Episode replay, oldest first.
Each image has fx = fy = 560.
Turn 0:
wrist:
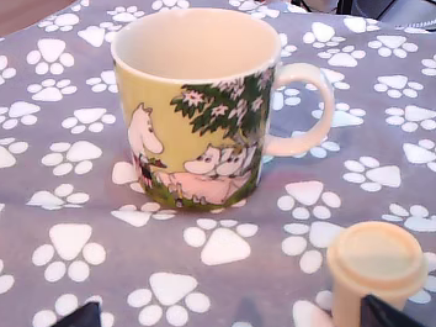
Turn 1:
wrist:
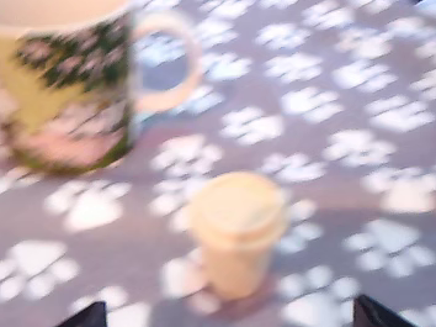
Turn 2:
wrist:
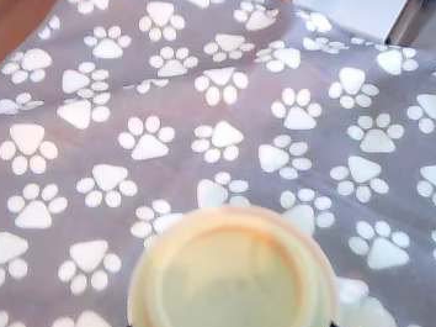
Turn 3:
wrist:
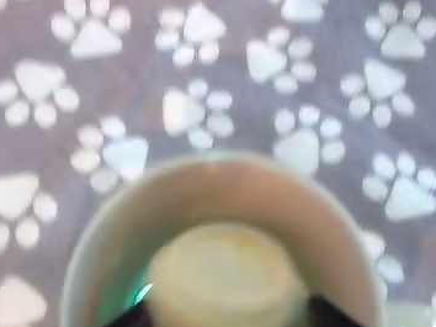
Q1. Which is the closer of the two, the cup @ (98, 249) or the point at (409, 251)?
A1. cup @ (98, 249)

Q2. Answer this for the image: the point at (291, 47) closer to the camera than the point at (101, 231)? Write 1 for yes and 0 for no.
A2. 0

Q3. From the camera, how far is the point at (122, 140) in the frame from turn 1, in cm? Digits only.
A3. 27.6

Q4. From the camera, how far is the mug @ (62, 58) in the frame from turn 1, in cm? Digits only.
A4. 22.7

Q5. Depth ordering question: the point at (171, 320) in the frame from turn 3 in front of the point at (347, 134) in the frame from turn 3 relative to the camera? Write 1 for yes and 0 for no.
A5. 1

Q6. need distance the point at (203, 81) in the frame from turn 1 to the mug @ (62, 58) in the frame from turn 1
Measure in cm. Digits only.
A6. 12.4

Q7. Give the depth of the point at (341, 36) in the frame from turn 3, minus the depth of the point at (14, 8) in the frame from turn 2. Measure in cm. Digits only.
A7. -15.6

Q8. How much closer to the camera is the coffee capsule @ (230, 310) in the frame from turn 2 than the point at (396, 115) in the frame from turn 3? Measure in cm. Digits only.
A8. 16.1

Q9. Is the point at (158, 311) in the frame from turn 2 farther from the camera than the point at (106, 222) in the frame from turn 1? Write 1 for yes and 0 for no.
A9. 0

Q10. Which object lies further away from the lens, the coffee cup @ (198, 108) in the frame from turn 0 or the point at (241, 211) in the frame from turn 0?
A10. point at (241, 211) in the frame from turn 0

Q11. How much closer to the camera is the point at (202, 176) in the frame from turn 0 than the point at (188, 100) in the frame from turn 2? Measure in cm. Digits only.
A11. 9.3

